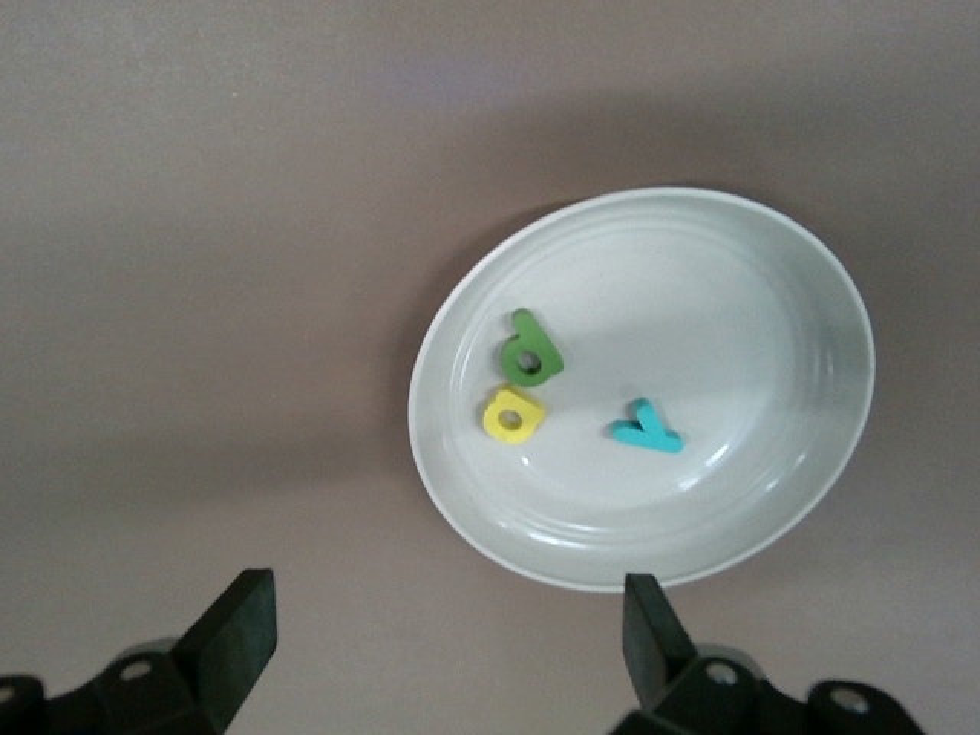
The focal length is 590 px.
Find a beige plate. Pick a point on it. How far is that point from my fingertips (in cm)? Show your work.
Where the fingertips would meet: pixel (454, 585), depth ≈ 16.4 cm
Beige plate: pixel (766, 307), depth ≈ 25.1 cm
Forward = object depth − fingertip depth = 25.1 − 16.4 = 8.7 cm
Right of the fingertips ≈ 12.7 cm
Down from the fingertips ≈ -8.7 cm
Total distance = √(forward² + right² + down²) = √(8.7² + 12.7² + (-8.7)²) = 17.7 cm
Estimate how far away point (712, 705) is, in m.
0.096
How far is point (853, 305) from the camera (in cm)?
23.2
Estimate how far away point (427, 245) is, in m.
0.244
